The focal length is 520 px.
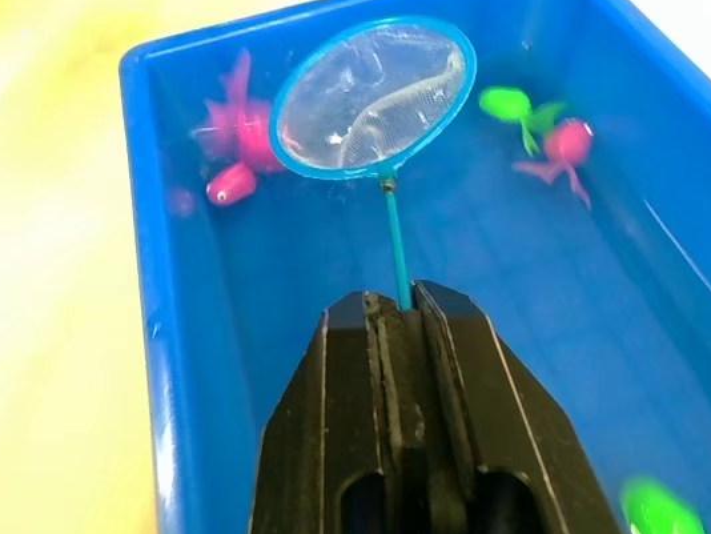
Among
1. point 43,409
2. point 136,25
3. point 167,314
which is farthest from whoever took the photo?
point 136,25

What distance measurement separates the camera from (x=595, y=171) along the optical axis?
208 millimetres

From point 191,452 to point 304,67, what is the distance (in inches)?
5.16

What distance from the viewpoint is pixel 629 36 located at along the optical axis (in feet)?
0.590

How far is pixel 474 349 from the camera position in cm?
6.8

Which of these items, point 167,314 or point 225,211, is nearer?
point 167,314

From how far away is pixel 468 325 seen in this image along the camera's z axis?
0.072m

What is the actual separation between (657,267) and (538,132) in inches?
2.96

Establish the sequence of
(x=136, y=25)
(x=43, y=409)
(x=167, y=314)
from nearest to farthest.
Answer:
(x=167, y=314) < (x=43, y=409) < (x=136, y=25)

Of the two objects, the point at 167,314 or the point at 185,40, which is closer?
the point at 167,314

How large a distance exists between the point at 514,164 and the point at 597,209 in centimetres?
3.9

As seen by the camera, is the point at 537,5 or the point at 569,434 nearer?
the point at 569,434

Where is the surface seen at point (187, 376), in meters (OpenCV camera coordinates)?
(-0.043, 0.028, 0.133)

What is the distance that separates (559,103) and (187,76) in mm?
156

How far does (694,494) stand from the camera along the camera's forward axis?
152mm

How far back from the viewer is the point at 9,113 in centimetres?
29.3

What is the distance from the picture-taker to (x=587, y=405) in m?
0.169

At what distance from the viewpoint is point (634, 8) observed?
18.3cm

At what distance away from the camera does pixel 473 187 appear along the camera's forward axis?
0.218 metres

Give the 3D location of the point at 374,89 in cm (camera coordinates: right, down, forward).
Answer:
(0.7, -6.2, 18.2)

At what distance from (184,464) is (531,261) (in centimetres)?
14.1

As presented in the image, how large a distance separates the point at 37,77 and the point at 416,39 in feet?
0.810

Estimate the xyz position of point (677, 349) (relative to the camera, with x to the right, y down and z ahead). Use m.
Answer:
(0.109, 0.028, 0.174)
